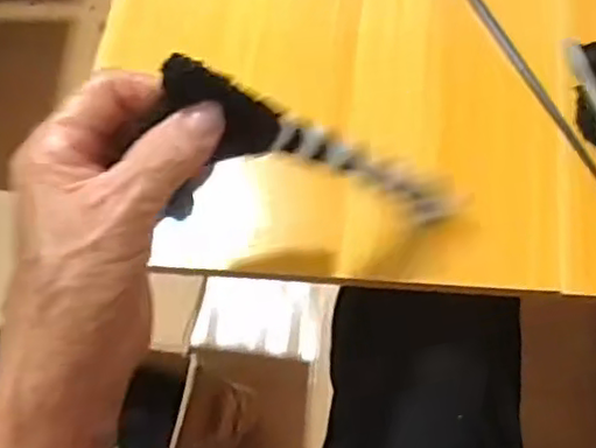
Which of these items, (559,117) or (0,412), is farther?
(559,117)

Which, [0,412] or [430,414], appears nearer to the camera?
[0,412]

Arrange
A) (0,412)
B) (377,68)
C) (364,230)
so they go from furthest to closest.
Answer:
(377,68) → (364,230) → (0,412)

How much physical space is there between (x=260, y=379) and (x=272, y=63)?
0.489m

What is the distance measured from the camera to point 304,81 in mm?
444

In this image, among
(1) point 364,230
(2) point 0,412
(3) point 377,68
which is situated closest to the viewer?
(2) point 0,412

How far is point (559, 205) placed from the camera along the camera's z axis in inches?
15.15

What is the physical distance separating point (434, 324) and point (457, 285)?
0.050m

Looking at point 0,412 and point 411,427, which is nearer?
point 0,412

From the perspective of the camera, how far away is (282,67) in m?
0.448

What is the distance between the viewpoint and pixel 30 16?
1.205m

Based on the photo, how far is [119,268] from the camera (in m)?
0.275

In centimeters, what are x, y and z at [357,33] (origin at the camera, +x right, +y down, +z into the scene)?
(4.1, -12.6, 45.6)

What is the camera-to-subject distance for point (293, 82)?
44.3 centimetres

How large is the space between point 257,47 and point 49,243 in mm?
228

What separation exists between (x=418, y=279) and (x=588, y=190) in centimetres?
11.6

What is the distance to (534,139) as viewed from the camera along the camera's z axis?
0.404m

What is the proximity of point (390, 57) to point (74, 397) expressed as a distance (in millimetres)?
281

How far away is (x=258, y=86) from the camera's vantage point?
44.2 cm

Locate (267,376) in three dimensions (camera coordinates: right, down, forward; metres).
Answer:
(-0.033, 0.186, 0.854)

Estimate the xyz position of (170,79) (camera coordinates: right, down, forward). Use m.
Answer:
(-0.050, -0.059, 0.299)

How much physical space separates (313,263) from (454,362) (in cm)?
11.1

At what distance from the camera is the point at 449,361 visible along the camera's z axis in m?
0.418
